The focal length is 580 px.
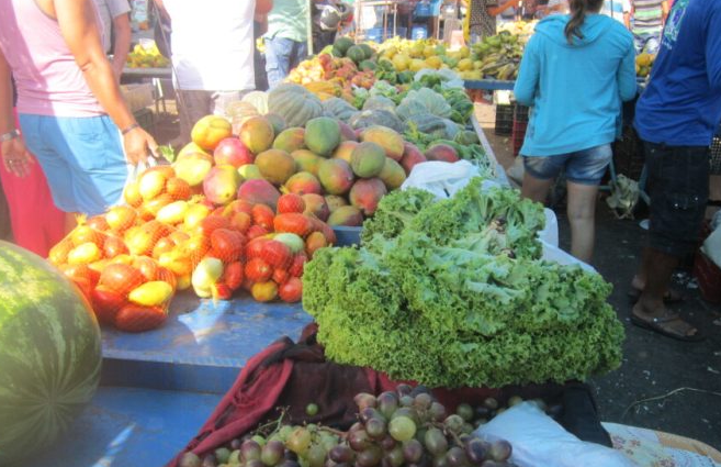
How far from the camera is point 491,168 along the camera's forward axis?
138 inches

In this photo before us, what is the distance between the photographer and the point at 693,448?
183cm

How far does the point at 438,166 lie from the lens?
290 centimetres

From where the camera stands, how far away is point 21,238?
3955mm

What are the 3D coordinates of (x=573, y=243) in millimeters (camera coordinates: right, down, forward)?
(1689, 78, 4576)

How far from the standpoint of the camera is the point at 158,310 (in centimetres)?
204

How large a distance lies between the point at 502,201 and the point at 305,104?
77.7 inches

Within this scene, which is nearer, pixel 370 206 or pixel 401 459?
pixel 401 459

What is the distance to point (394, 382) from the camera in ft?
5.18

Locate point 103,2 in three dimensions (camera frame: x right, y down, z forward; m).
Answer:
(-1.91, -1.72, 4.37)

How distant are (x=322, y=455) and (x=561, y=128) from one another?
352 centimetres

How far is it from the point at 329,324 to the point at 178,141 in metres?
5.94

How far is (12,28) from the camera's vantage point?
120 inches

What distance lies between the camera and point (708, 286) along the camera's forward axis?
185 inches

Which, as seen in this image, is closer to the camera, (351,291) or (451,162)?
(351,291)

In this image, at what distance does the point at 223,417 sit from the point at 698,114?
11.4ft

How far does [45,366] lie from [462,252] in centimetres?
116

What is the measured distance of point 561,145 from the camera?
4184 mm

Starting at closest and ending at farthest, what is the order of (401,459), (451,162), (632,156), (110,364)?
1. (401,459)
2. (110,364)
3. (451,162)
4. (632,156)

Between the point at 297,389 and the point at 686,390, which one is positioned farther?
the point at 686,390

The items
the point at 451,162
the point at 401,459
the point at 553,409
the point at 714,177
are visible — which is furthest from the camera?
the point at 714,177

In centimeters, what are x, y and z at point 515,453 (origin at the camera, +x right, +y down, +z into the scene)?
(34, 48, 126)

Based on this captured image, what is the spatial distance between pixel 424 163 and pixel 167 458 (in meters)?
1.96
